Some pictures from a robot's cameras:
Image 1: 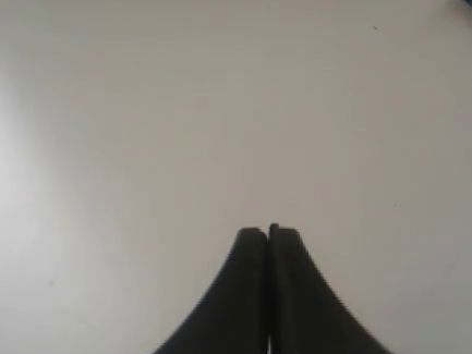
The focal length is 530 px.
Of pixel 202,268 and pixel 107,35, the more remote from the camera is pixel 107,35.
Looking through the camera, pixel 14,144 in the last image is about 38.0 cm away.
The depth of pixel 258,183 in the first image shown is 31.2 cm.
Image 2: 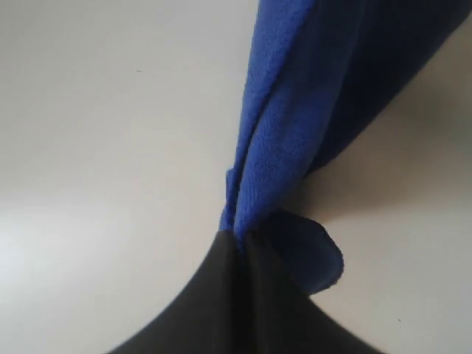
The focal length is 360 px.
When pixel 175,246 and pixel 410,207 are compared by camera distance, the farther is pixel 175,246.
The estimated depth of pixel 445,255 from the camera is 28.5 cm.
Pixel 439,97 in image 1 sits 33.3 cm from the camera.
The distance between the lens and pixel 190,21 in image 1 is 46.0 cm.
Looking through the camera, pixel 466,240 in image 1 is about 26.0 cm away.
